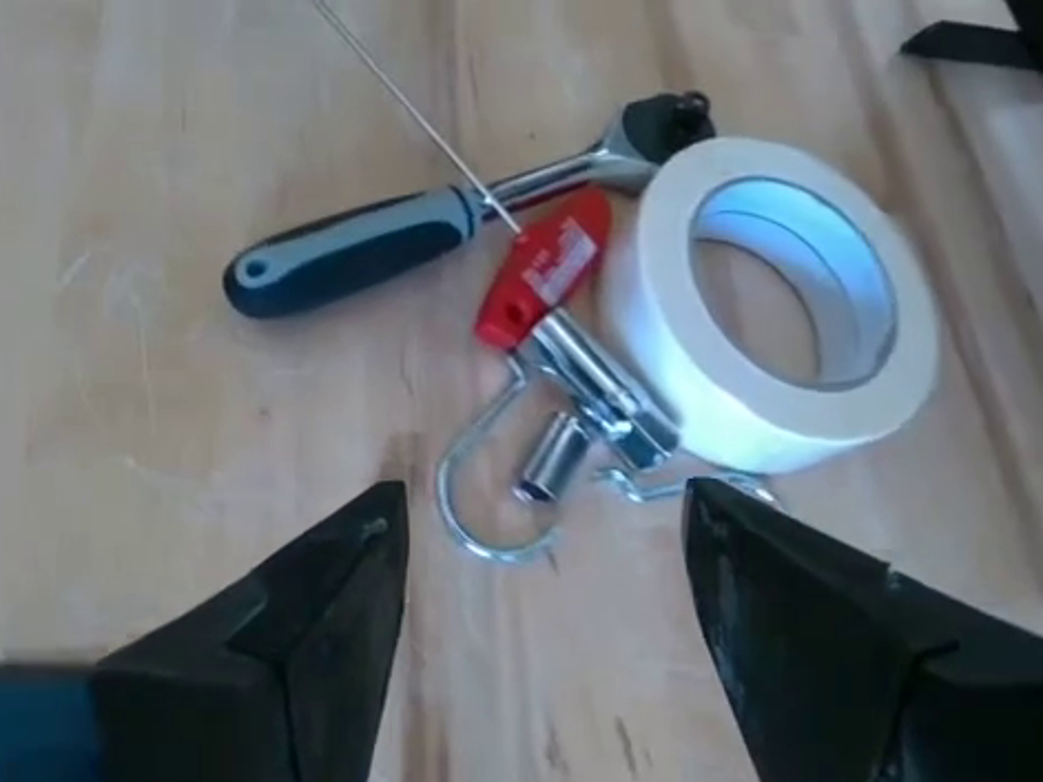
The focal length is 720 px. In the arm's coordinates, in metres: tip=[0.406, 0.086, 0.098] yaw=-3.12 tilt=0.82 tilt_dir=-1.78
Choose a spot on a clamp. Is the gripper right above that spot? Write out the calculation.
Clamp: pixel (616, 406)
Spot straight below the gripper: (426, 614)
Offset right in the image ~ 0.054 m
Offset up in the image ~ 0.061 m
Image right, in the arm's axes = (cos(yaw), sin(yaw)) = (cos(-3.12), sin(-3.12)) = (-1.000, -0.022)
Image up, in the arm's axes = (-sin(yaw), cos(yaw)) = (0.022, -1.000)
Move = offset right * image right + offset up * image up = 0.054 * (-1.000, -0.022) + 0.061 * (0.022, -1.000) = (-0.053, -0.062) m
Target = tip + move = (0.406, 0.086) + (-0.053, -0.062) = (0.353, 0.024) m
Distance to move = sqrt((-0.053)**2 + (-0.062)**2) = 0.082 m
Lined up (within 0.02 m)? 0.082 >= 0.02, so no
